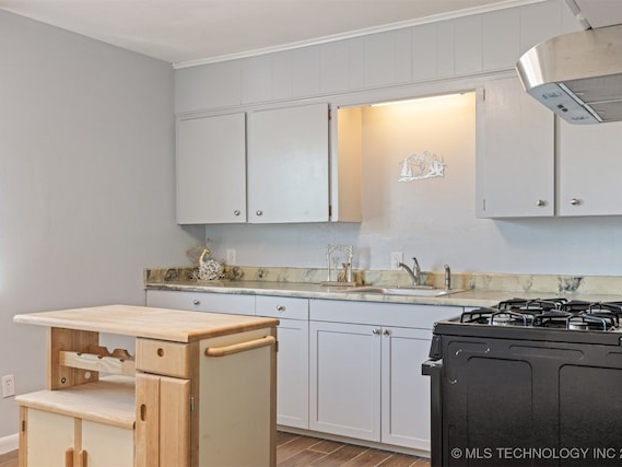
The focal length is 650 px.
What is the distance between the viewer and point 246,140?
440 centimetres

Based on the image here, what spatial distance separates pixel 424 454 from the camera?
345 centimetres

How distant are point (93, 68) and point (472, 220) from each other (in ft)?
8.41

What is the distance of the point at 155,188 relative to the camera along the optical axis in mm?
4598

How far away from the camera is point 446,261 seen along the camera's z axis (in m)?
3.97

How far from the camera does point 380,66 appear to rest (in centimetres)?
386

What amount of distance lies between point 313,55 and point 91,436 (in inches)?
104

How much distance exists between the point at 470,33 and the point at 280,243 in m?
1.92

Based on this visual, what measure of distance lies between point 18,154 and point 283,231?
5.90ft

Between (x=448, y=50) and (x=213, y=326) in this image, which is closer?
(x=213, y=326)

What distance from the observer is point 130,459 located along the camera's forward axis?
2.44 meters

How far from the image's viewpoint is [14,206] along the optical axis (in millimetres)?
3675

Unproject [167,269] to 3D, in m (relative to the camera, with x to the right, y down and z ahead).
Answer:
(-1.03, 0.26, 4.67)

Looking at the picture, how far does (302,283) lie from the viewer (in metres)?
4.42

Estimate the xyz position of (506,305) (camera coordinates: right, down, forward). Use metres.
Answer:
(0.71, 0.26, 2.39)

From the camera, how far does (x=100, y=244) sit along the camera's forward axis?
4192 mm

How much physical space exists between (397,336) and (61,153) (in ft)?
7.50

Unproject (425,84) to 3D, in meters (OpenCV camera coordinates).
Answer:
(0.66, -0.85, 3.72)

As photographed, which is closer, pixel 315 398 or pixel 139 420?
pixel 139 420

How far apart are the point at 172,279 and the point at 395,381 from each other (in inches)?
76.6

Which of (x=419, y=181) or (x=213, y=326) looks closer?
(x=213, y=326)
